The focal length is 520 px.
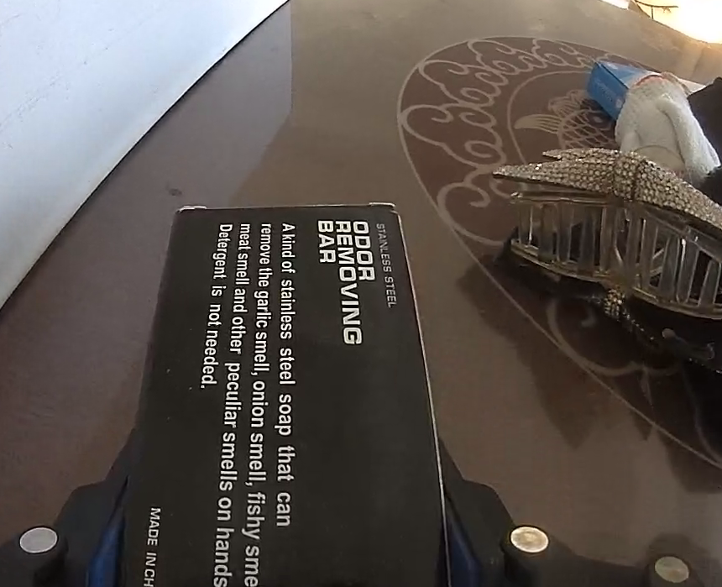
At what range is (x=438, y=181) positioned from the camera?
204 millimetres

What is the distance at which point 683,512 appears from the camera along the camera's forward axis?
12.8cm

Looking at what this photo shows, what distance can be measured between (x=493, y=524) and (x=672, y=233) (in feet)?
0.339

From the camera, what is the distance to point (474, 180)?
0.208 m

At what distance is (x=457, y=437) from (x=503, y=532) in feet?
0.175

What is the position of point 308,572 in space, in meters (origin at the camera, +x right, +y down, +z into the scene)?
(-0.008, 0.048, 0.079)

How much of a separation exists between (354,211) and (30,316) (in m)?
0.107

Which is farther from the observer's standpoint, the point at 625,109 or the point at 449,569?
the point at 625,109

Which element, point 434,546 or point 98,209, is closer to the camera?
point 434,546

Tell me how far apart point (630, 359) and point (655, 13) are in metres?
1.991

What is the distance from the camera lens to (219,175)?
19.2 cm

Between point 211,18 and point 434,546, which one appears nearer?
point 434,546

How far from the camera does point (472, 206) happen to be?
0.198m

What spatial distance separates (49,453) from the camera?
0.379 ft

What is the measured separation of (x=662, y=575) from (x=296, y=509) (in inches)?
2.72

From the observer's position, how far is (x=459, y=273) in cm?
17.5

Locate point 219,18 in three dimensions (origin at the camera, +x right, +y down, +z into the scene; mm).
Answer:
(-66, -138, 224)

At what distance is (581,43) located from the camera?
34.5 cm

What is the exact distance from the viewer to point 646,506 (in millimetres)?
129

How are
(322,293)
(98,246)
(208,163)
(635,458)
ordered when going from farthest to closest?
(208,163)
(98,246)
(635,458)
(322,293)

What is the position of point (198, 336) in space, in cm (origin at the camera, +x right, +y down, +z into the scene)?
(-3.6, 0.9, 11.0)

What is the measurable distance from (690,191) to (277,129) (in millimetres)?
165

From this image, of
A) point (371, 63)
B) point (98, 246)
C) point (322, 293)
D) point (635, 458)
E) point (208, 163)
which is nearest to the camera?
point (322, 293)
